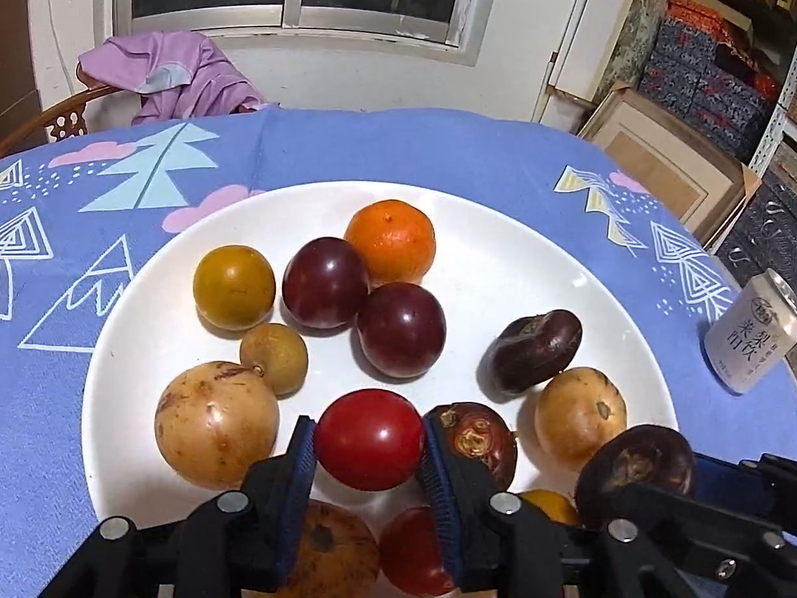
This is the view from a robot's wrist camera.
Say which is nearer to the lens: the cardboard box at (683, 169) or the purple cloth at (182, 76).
the purple cloth
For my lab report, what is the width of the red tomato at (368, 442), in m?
0.031 m
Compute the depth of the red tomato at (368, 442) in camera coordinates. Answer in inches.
4.1 in
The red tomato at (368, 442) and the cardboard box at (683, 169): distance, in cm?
129.8 cm
